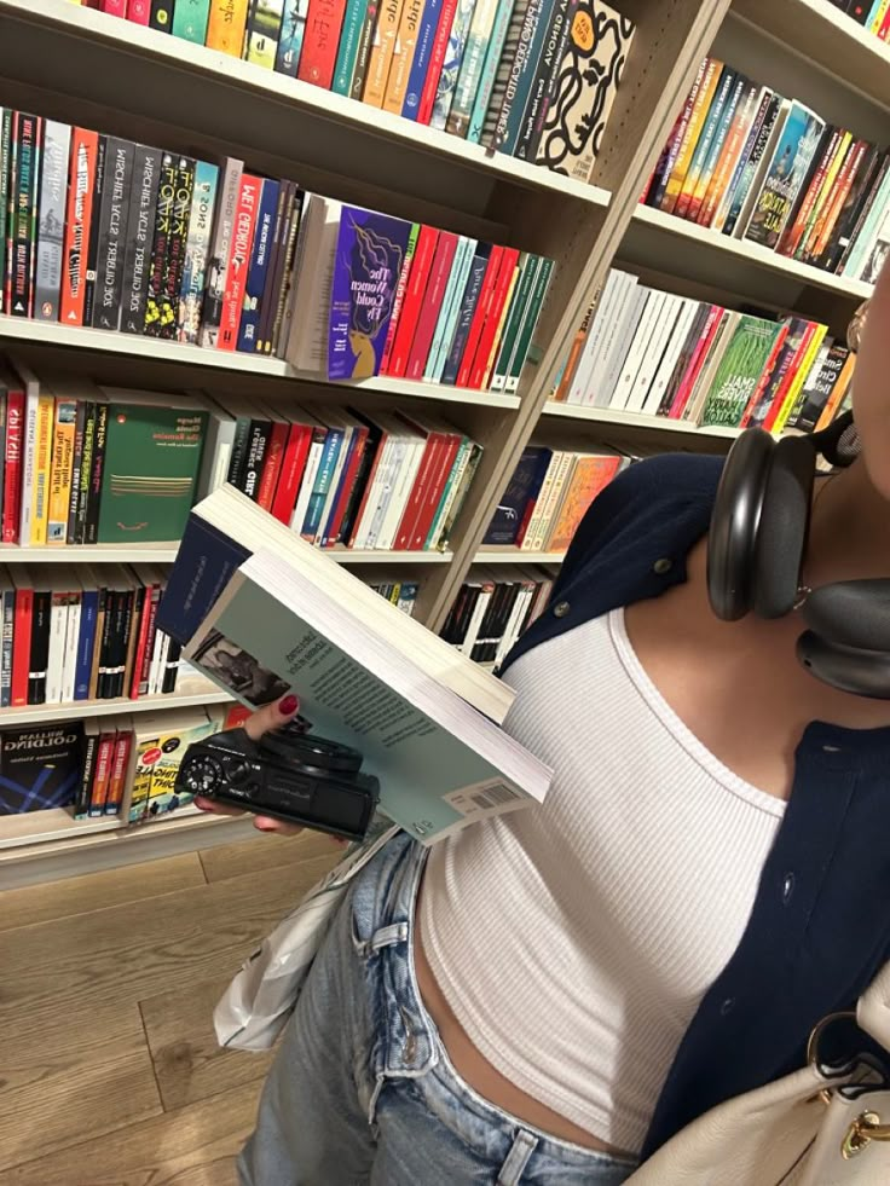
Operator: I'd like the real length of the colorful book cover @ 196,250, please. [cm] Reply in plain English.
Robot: The length of the colorful book cover @ 196,250 is about 17.3 cm.
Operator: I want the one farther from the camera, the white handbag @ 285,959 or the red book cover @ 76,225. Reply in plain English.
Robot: Depth comparison of the white handbag @ 285,959 and the red book cover @ 76,225: the farther is the red book cover.
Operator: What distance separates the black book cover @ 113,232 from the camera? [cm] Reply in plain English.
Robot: The black book cover @ 113,232 is at a depth of 85.6 cm.
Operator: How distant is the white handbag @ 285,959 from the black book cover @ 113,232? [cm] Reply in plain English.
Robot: The white handbag @ 285,959 lies at a distance from the black book cover @ 113,232 of about 65.2 cm.
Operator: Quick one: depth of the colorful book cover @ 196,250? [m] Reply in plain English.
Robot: From the viewpoint of this photo, the colorful book cover @ 196,250 is 0.898 m away.
